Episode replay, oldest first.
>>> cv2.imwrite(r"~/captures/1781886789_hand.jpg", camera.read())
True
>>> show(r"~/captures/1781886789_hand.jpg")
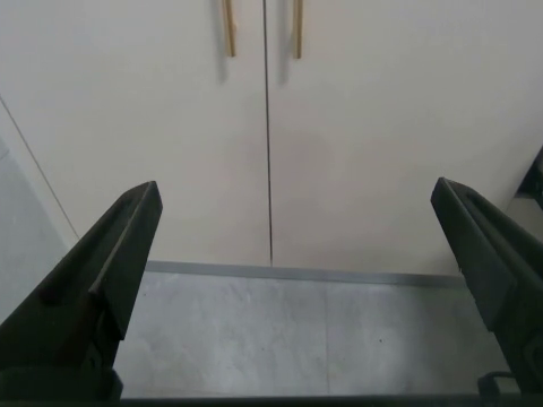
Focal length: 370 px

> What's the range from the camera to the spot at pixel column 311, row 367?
I'd say 71.8 centimeters.
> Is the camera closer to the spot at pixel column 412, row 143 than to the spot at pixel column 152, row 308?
Yes
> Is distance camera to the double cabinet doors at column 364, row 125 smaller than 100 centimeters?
Yes
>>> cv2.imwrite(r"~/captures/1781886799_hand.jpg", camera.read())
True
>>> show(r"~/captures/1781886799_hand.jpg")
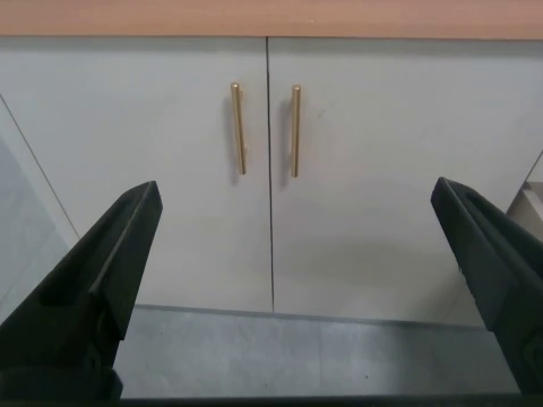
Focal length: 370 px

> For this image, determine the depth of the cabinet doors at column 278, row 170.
60.1 centimeters, roughly.
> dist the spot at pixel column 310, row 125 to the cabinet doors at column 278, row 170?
I get 9.8 centimeters.
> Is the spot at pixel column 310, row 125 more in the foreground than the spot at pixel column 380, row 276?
Yes
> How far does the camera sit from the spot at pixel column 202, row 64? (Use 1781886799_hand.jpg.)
Close to 48.7 centimeters.
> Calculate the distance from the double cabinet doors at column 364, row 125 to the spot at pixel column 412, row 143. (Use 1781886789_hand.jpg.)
About 8.1 centimeters.
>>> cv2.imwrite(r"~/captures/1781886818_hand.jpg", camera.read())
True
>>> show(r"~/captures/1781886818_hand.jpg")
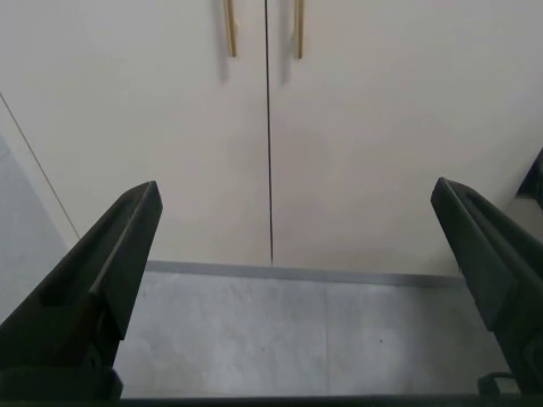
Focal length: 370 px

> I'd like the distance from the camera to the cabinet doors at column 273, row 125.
Looks like 54.8 centimeters.
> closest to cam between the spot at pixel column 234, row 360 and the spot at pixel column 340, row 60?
The spot at pixel column 340, row 60 is the nearer one.
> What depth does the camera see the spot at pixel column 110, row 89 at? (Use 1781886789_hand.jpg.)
I'd say 52.2 centimeters.
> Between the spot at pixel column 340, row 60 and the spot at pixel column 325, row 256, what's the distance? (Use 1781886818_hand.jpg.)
39.5 centimeters or so.
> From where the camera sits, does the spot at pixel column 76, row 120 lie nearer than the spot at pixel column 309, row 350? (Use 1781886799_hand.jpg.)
Yes
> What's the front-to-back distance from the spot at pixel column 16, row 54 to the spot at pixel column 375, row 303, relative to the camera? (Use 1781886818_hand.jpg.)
Estimated 31.9 centimeters.
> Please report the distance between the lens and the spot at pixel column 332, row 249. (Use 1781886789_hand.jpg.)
72.6 centimeters from the camera.
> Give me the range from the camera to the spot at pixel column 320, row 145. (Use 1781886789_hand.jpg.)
56.5 centimeters.
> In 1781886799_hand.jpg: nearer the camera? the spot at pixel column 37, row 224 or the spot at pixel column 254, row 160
Looks like the spot at pixel column 254, row 160.
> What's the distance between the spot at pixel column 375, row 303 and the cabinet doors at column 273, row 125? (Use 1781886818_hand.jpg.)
Close to 49.4 centimeters.
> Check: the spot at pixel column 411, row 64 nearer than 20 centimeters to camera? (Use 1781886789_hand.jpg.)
No
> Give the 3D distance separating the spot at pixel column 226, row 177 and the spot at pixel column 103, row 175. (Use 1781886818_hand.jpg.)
They're about 21.6 centimeters apart.
